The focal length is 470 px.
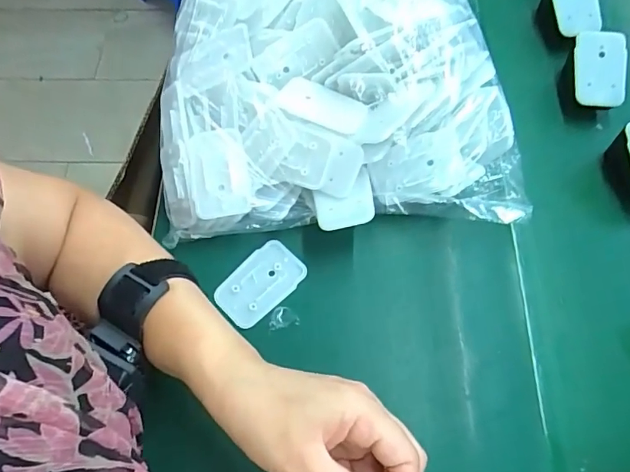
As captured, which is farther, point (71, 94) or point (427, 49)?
point (71, 94)

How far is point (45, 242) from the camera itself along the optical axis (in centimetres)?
29.2

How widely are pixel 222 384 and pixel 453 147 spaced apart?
0.774 ft

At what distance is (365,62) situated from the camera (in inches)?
13.56

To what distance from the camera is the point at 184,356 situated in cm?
25.9

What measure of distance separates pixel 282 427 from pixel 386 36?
0.268 m

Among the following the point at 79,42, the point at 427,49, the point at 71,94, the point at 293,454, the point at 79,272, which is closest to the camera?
the point at 293,454

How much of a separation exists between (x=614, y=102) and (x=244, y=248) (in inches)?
13.16

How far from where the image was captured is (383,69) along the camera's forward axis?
34.4 cm

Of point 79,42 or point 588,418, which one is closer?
point 588,418

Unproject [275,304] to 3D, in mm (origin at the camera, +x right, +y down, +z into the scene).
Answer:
(-30, 53, 361)

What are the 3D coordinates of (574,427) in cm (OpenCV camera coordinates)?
(18.0, 13.2, 32.3)

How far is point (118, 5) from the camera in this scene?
54.77 inches

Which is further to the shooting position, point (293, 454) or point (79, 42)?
point (79, 42)

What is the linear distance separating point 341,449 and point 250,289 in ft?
0.493

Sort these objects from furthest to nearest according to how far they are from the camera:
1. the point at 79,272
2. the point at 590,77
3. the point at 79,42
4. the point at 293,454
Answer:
the point at 79,42 > the point at 590,77 > the point at 79,272 > the point at 293,454

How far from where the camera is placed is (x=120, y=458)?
0.200 metres

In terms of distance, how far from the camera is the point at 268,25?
14.76 inches

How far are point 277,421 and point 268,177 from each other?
189mm

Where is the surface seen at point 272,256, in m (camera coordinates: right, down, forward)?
(-0.035, 0.016, 0.377)

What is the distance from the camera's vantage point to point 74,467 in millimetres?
180

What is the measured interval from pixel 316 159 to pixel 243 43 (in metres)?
0.102

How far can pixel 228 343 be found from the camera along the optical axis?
0.268 metres
